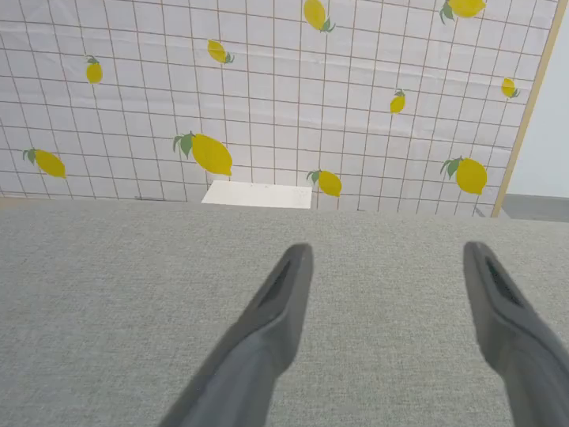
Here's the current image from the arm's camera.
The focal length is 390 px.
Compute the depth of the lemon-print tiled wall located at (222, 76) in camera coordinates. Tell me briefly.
80.3 centimetres.
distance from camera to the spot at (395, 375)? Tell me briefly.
Around 20.6 centimetres.
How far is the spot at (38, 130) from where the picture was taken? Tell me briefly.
90.3 centimetres.
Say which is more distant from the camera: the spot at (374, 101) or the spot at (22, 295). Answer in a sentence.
The spot at (374, 101) is deeper.
